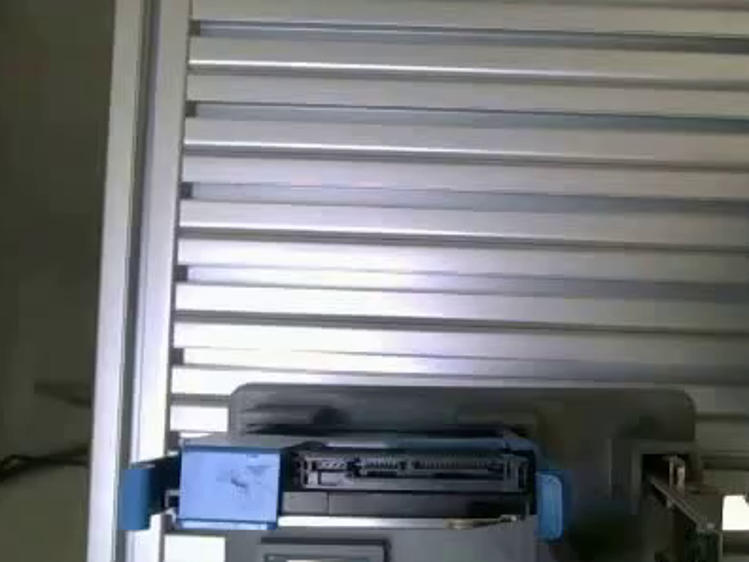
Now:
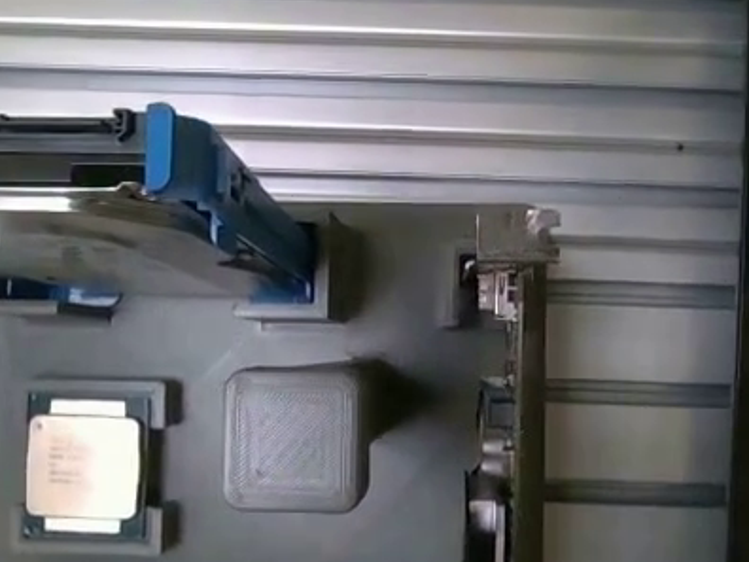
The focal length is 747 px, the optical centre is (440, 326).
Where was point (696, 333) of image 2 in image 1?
out of view
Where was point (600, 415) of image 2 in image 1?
[738, 561]
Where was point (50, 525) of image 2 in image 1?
out of view
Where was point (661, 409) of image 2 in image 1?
out of view
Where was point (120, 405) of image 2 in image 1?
out of view
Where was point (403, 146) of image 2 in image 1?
[571, 337]
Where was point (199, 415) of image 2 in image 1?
out of view
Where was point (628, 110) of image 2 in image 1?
out of view
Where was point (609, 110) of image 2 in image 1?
[744, 306]
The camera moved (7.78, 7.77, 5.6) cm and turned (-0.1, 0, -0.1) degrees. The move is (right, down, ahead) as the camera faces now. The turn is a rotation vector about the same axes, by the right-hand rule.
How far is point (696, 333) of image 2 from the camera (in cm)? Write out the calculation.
Match in image 1: out of view, so can't triangulate
Estimated depth ≈ 29.7 cm
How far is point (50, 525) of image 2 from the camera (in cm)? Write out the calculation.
Match in image 1: out of view, so can't triangulate
Estimated depth ≈ 27.6 cm
